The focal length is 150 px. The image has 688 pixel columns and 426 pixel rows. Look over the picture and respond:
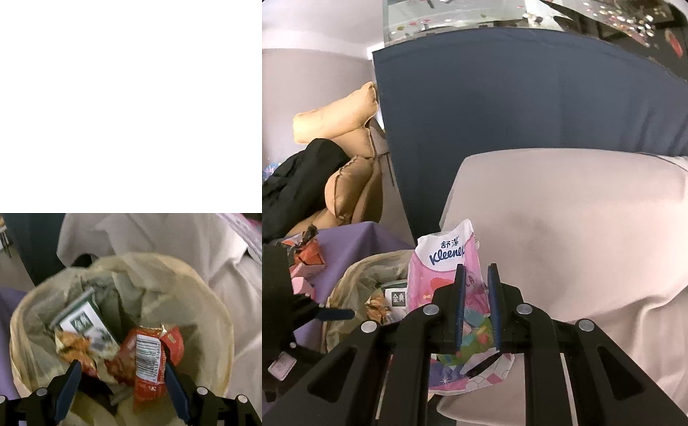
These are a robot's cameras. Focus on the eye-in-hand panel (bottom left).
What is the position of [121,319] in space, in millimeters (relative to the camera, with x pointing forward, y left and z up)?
(243, 16, 0)

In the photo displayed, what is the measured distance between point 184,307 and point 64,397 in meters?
0.15

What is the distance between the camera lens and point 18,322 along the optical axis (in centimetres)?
13.6

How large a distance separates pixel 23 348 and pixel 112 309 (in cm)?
14.4

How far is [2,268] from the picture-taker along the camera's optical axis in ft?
4.24

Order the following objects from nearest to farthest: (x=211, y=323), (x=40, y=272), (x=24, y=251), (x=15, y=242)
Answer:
1. (x=211, y=323)
2. (x=15, y=242)
3. (x=24, y=251)
4. (x=40, y=272)

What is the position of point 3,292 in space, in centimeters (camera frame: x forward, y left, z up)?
(22.6, 26.3, 6.1)

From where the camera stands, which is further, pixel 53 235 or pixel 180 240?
pixel 53 235

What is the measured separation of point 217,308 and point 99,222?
0.24m

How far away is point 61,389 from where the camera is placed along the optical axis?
0.07m

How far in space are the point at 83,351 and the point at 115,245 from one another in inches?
6.58

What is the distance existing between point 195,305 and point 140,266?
0.08 m

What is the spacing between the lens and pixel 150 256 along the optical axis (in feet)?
0.53

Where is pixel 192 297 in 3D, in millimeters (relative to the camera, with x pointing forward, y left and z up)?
(153, -67, 25)

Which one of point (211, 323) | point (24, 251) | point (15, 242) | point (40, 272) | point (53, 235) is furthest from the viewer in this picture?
point (40, 272)

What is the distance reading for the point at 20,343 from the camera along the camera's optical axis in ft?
0.42

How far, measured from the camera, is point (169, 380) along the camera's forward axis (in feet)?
0.32

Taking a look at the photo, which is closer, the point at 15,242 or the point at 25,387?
the point at 25,387

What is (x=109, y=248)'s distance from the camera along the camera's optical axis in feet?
0.83

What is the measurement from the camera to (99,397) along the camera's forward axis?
0.533ft

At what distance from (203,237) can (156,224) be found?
0.06 metres

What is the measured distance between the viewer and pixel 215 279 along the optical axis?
292mm

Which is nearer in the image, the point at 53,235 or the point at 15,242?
the point at 15,242
